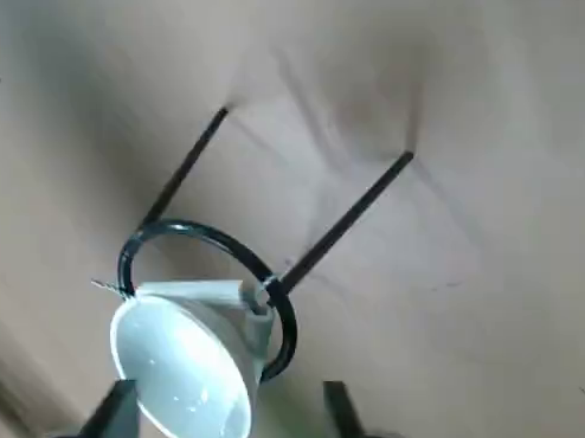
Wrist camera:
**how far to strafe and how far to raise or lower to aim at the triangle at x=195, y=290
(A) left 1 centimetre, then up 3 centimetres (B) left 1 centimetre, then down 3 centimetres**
(A)

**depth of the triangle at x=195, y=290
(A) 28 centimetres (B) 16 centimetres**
(B)

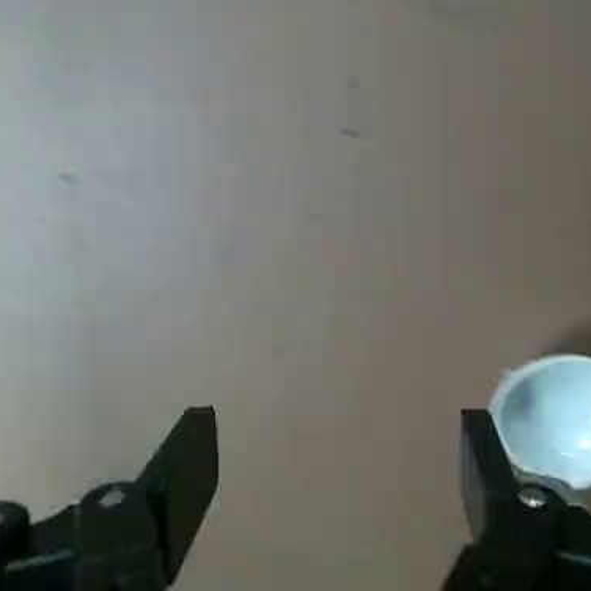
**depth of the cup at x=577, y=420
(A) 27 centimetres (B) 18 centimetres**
(A)

